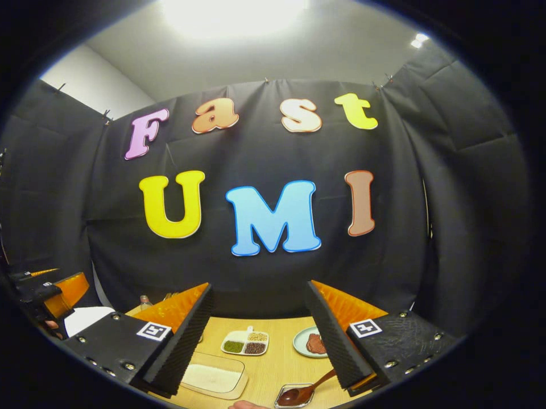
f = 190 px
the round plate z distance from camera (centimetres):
42.5
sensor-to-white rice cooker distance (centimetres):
not visible
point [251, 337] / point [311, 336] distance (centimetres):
21.6
